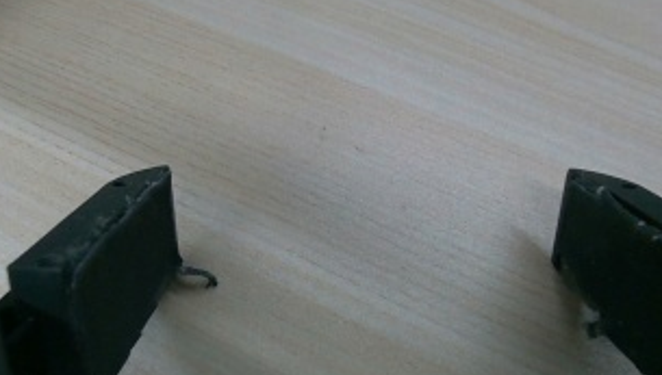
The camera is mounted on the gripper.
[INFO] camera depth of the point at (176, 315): 3.8 in
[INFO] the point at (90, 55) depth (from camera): 5.0 in
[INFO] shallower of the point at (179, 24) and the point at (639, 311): The point at (639, 311)
